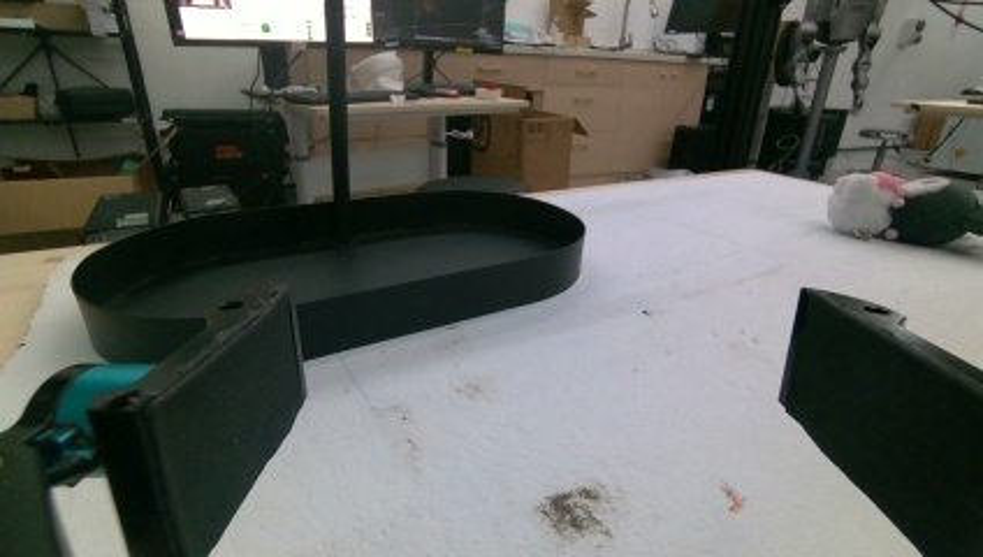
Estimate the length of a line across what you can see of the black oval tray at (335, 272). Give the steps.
Physical size ≈ 25.7 cm
Opposite edges: (80, 306), (582, 250)
Size in pixels = √((582 − 80)² + (306 − 250)²) = 505 px
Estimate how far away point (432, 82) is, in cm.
203.0
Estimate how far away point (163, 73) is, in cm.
253.7
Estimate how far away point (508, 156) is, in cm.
239.9
